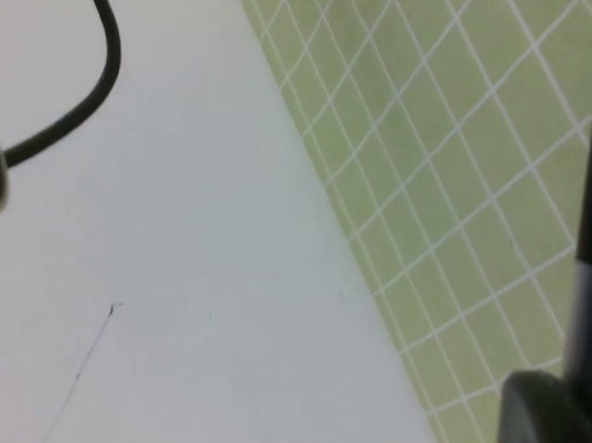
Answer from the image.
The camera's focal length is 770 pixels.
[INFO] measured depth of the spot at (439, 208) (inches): 17.9
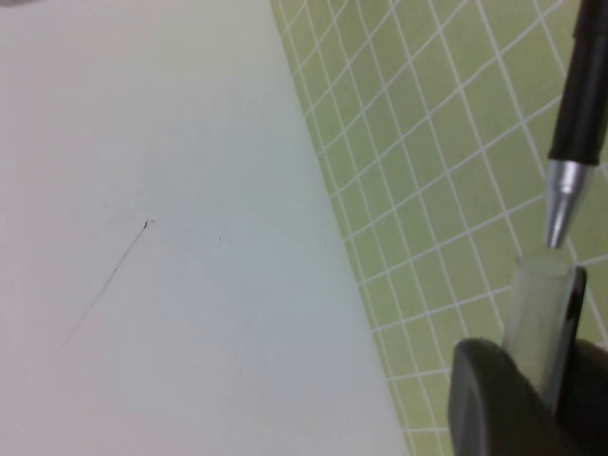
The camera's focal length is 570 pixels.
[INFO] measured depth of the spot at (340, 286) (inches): 22.8
